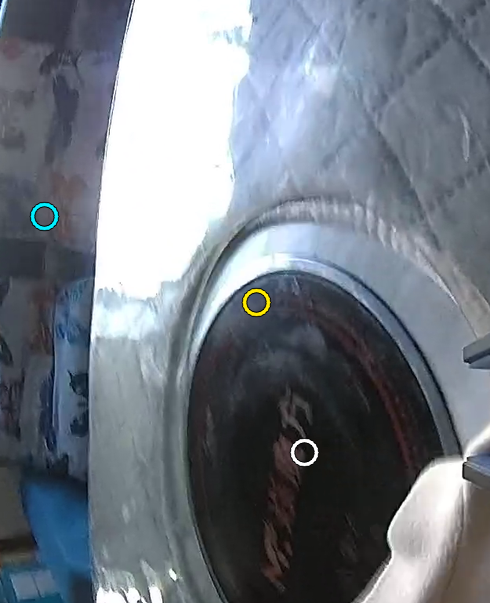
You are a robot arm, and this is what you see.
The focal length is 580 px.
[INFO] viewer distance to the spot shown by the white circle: 10.6 inches
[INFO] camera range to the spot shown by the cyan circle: 65.4 inches
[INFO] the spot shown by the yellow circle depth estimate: 12.1 inches
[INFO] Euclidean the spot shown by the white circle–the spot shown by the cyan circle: 61.6 inches
